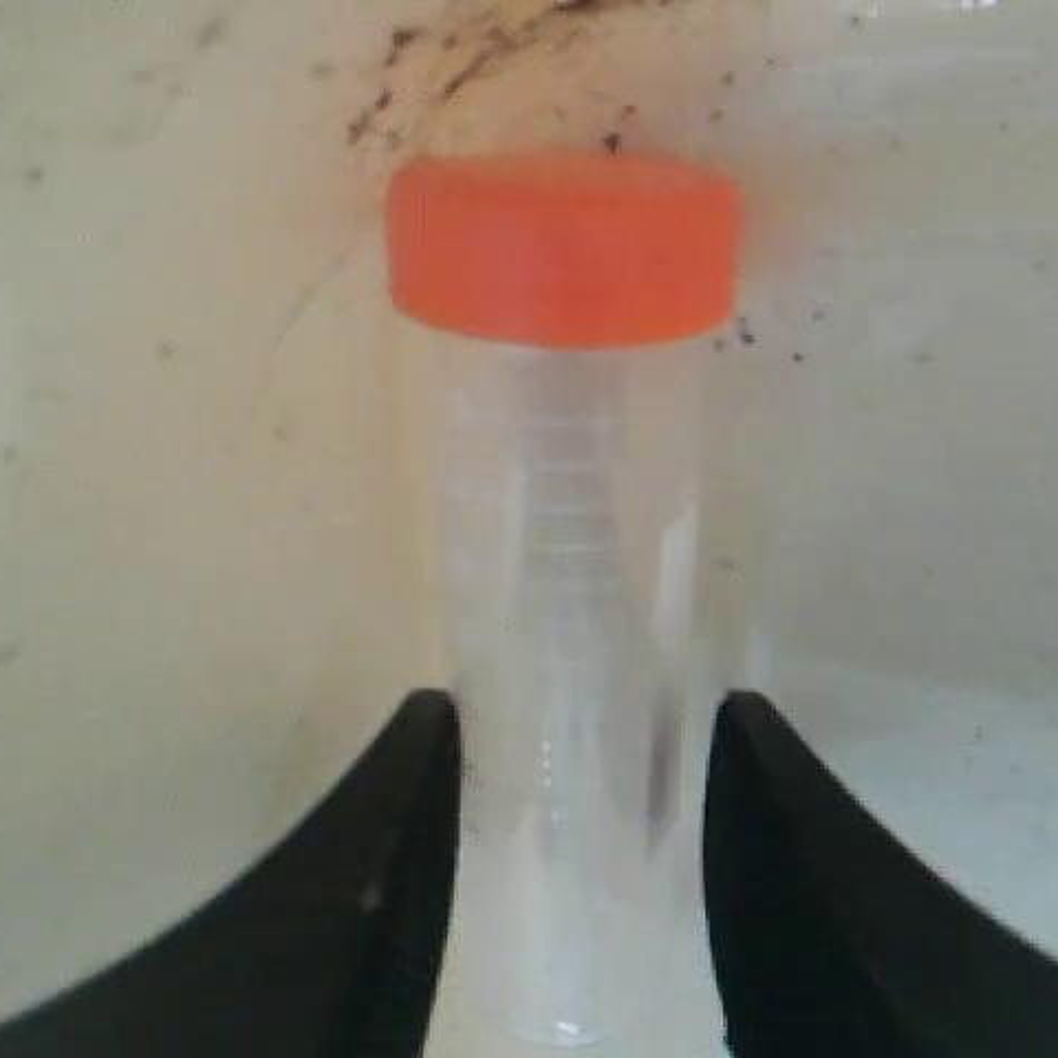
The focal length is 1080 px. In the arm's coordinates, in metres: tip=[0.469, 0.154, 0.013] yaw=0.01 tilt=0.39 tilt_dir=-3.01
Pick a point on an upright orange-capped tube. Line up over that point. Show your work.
Upright orange-capped tube: at (563, 444)
Where the gripper would land: (594, 773)
Error right in the picture ≈ -0.002 m
Error up in the picture ≈ 0.040 m
Picture right, in the arm's axes = (cos(yaw), sin(yaw)) = (cos(0.01), sin(0.01)) = (1.000, 0.010)
Picture up, in the arm's axes = (-sin(yaw), cos(yaw)) = (-0.010, 1.000)
Move = error right × picture right + error up × picture up = -0.002 × (1.000, 0.010) + 0.040 × (-0.010, 1.000) = (-0.002, 0.040) m
New position = tip + move = (0.469, 0.154) + (-0.002, 0.040) = (0.467, 0.194) m
Distance to move = √((-0.002)² + 0.040²) = 0.040 m
Lined up to begin with (within 0.02 m)? 0.040 ≥ 0.02, so no
